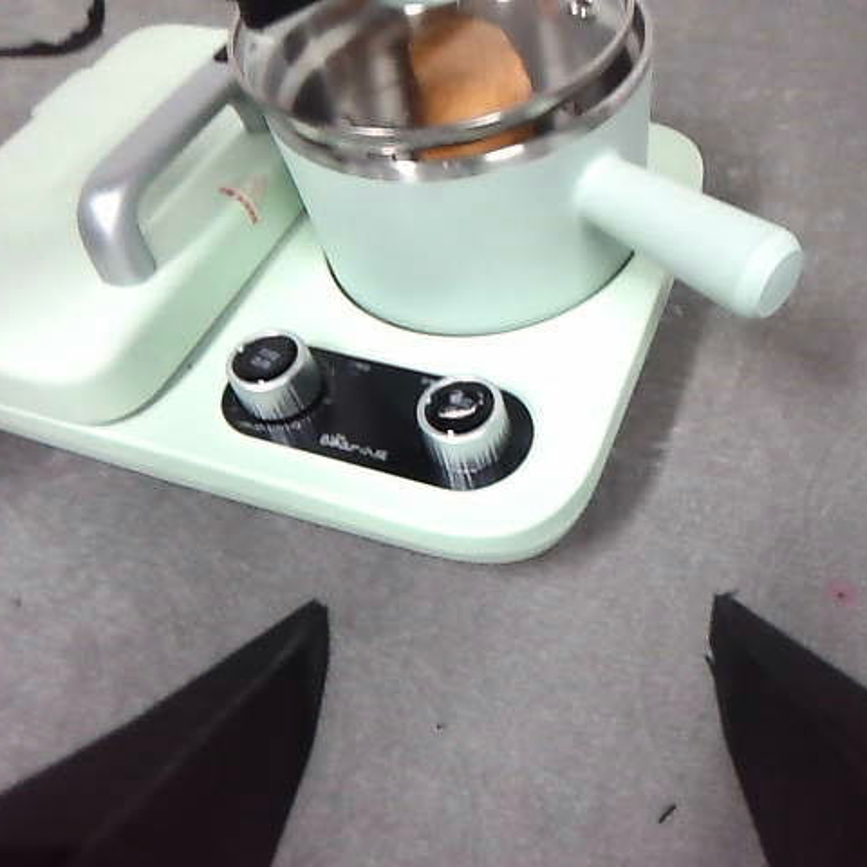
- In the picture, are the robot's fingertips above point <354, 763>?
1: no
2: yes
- 2
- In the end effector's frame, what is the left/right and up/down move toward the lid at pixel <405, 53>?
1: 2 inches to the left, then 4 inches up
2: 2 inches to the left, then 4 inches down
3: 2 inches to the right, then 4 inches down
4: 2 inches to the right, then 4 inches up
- 1
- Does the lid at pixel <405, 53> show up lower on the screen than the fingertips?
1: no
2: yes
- 1
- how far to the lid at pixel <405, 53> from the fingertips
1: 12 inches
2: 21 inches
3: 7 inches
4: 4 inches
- 1
